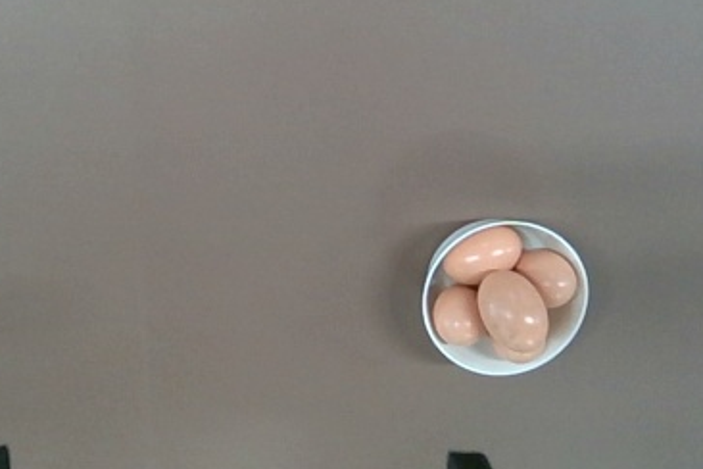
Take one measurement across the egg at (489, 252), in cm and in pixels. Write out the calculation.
Actual span ≈ 5.8 cm
Edges: (447, 272), (520, 238)
Span in pixels = sqrt((520 - 447)^2 + (272 - 238)^2) = 81 px
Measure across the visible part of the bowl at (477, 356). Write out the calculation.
Actual span ≈ 11.9 cm
Edges: (423, 297), (588, 297)
Span in pixels = 588 - 423 = 165 px
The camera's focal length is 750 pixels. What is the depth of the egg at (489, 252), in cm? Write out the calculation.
Depth = focal length * actual span / span in pixels = 750 * 5.8 / 81 = 53.7 cm
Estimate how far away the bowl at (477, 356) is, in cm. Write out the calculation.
Depth = focal length * actual span / span in pixels = 750 * 11.9 / 165 = 54.1 cm
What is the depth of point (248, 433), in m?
0.615
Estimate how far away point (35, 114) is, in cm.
55.1
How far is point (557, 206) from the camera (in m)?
0.563
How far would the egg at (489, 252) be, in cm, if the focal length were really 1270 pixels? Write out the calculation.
Depth = focal length * actual span / span in pixels = 1270 * 5.8 / 81 = 90.9 cm
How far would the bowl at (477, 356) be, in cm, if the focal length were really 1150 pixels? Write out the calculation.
Depth = focal length * actual span / span in pixels = 1150 * 11.9 / 165 = 82.9 cm
